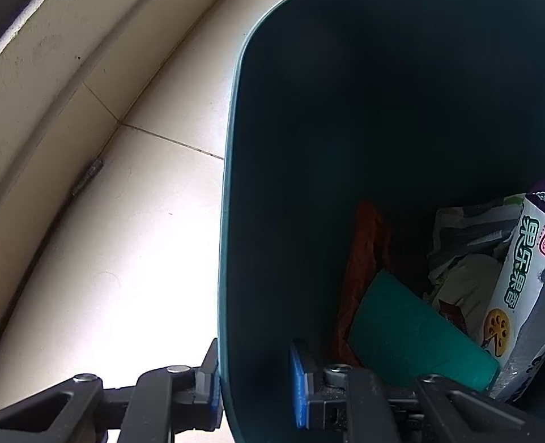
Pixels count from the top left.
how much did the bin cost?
can't tell from the photo

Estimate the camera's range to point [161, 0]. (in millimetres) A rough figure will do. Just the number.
524

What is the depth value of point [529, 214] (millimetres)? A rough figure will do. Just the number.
258

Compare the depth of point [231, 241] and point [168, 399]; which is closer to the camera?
point [168, 399]

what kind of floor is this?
a pale tiled floor

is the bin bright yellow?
no, it's dark teal

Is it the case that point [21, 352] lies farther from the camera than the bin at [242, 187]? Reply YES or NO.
YES

